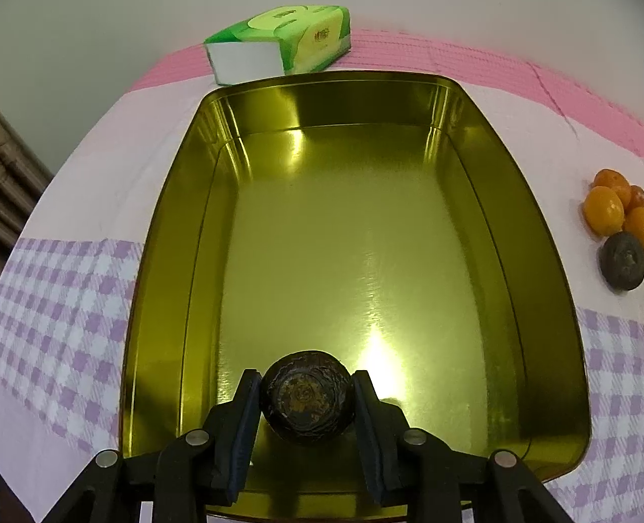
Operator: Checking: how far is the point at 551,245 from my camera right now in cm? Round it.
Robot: 11 centimeters
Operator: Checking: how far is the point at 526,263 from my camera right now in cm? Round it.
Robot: 13 centimeters
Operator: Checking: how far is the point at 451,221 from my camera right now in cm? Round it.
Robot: 17 centimeters
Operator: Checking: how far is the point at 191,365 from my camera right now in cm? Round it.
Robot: 14 centimeters
